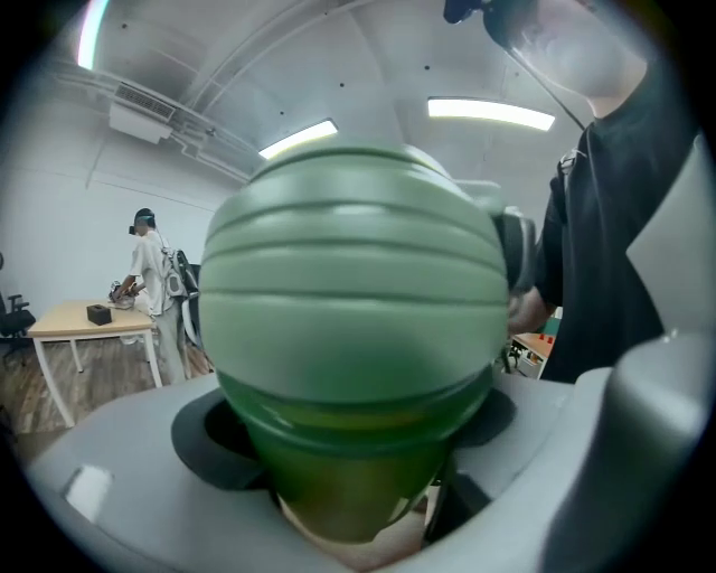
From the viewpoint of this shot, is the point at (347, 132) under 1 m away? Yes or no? no
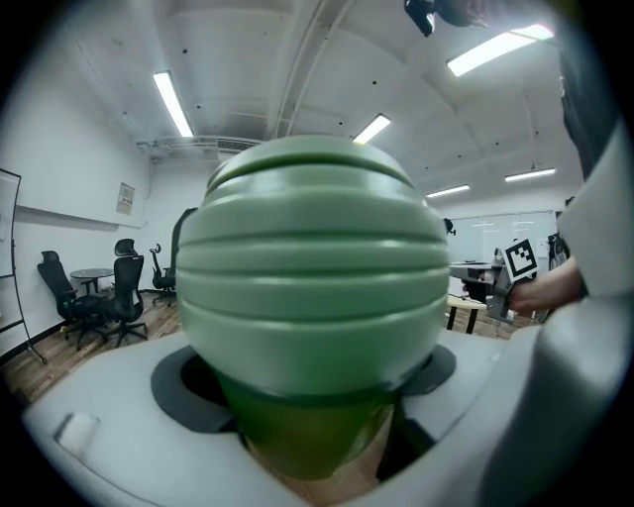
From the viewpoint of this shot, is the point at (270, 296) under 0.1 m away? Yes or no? yes
